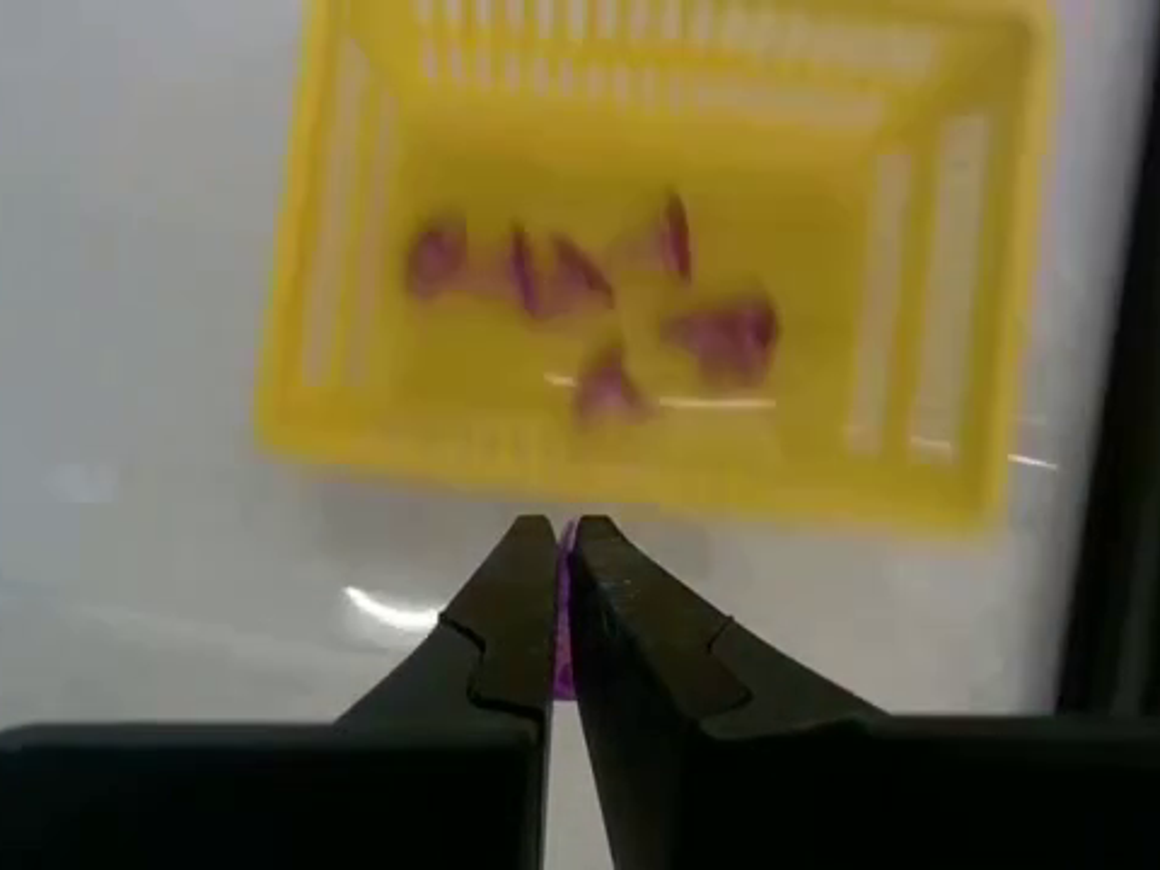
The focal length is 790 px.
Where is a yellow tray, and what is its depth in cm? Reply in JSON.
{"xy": [943, 315], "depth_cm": 17.8}
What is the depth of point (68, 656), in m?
0.218
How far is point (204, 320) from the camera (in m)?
0.218
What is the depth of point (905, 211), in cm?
19.3
